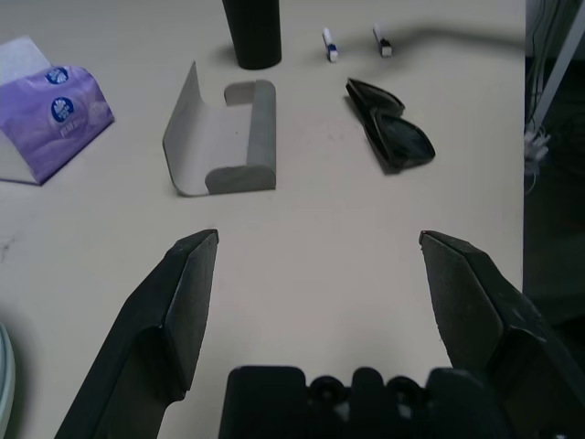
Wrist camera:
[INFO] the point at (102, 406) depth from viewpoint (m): 0.062
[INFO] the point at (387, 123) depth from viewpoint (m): 0.312
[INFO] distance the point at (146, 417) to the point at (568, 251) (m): 1.373
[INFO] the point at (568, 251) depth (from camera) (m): 1.110
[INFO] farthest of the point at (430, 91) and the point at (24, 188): point at (430, 91)
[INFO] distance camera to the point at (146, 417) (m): 0.075
